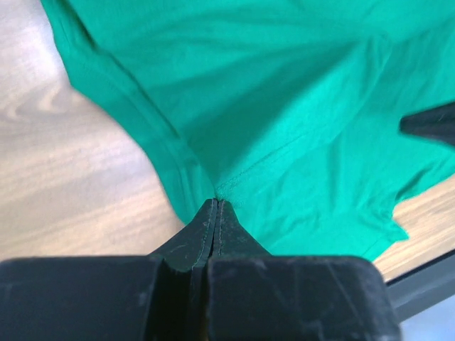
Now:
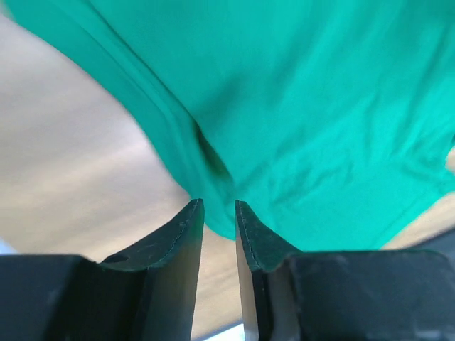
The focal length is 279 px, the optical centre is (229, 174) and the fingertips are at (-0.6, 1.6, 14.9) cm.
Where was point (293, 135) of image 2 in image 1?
[274, 186]
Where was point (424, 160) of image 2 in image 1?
[376, 214]
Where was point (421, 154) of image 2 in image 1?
[373, 208]
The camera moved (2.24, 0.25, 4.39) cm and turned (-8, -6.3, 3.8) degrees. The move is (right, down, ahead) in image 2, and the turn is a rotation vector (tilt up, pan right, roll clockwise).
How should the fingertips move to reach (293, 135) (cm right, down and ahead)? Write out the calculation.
Match in image 1: (274, 186)
Lens distortion: small
Without the rotation = (274, 186) rotated by (8, 6.3, -3.8) degrees = (306, 143)
Parallax in x = 306 − 293 = 13 px
Pixels from centre = 306 − 229 = 77 px
Depth = (focal length × move right − pixels from centre × move ahead) / parallax = (279 × 2.24 − 77 × 4.39) / 13 = (624.96 − 338.03) / 13 = 286.93 / 13 = 22.1 cm
Right of the camera = (x − centre x) × depth / focal length = (293 − 229) × 22.1 / 279 = 5.1 cm
Down from the camera = (y − centre y) × depth / focal length = (135 − 174) × 22.1 / 279 = -3.1 cm
Offset = (right, down, depth) − fingertips = (5.1, -3.1, 22.1) − (-0.6, 1.6, 14.9) = (5.7, -4.7, 7.2) cm
Between the fingers? no
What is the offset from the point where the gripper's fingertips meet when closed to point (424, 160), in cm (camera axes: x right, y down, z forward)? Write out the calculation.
Match in image 1: (376, 214)
Lens distortion: small
Without the rotation = (376, 214) rotated by (8, 6.3, -3.8) degrees = (418, 165)
Parallax in x = 418 − 424 = -6 px, too small to triangulate
Depth ≈ 26.9 cm
Right of the camera ≈ 19.1 cm
Down from the camera ≈ -1.3 cm
Offset = (right, down, depth) − fingertips = (19.1, -1.3, 26.9) − (-0.6, 1.6, 14.9) = (19.7, -2.9, 12.0) cm
Between the fingers? no
